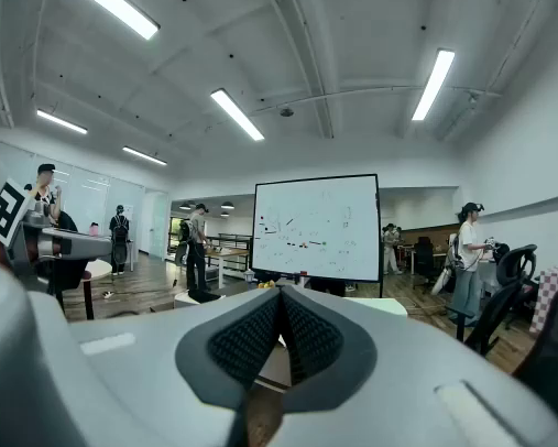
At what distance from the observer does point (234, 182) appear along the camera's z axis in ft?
13.801

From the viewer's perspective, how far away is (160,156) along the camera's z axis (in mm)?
4749

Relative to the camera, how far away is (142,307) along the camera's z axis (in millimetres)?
2006

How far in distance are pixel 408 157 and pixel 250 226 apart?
14.315 ft

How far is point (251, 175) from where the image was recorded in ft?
13.183

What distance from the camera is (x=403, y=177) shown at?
2.730m

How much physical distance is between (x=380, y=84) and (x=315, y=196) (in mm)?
2294

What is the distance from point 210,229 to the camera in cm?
540.9

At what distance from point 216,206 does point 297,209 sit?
4.444 meters

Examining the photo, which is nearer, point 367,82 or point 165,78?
point 367,82

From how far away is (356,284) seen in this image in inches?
138.84

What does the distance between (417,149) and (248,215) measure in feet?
15.207

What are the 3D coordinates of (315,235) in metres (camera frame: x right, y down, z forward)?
(0.320, 0.104, 1.449)

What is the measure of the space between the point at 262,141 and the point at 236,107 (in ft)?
7.198

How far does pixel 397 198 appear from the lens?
4.138 m

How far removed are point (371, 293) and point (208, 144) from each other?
5.617 metres

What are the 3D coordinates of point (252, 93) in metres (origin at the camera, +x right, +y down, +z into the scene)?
(-0.496, -2.342, 2.481)

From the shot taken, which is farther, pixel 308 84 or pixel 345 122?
pixel 345 122

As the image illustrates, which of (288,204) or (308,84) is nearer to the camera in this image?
(288,204)

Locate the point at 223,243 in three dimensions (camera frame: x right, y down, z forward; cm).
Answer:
(-166.1, 62.7, 492.0)

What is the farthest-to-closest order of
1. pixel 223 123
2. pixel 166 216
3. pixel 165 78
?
1. pixel 166 216
2. pixel 223 123
3. pixel 165 78

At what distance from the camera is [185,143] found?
4316 millimetres

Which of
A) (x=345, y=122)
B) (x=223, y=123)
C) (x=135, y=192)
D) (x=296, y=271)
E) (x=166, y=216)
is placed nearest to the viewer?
(x=296, y=271)
